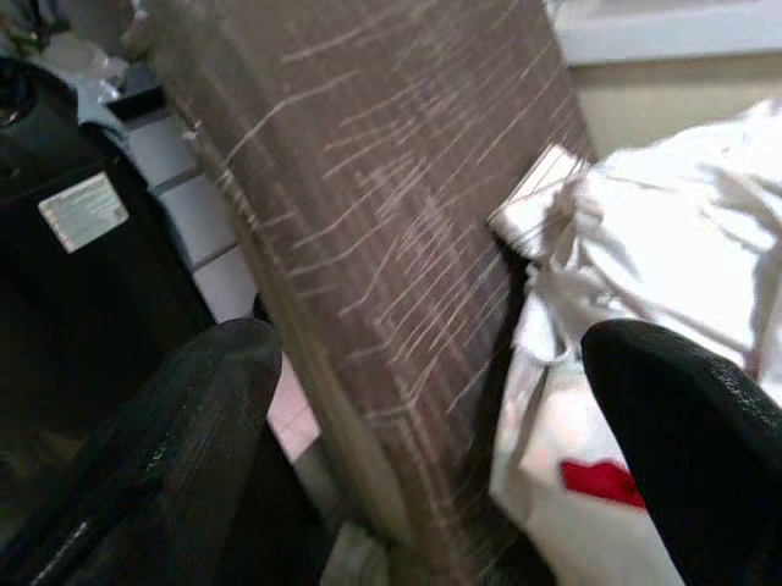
[INFO] estimated width of the white label seen at (83, 209): 6.3cm
